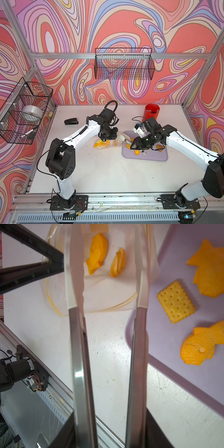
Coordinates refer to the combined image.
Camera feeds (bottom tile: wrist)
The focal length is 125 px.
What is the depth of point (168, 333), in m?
0.197
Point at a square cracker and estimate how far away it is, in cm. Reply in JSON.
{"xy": [176, 301], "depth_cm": 17.8}
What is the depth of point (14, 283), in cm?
11.7
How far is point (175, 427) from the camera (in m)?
0.214
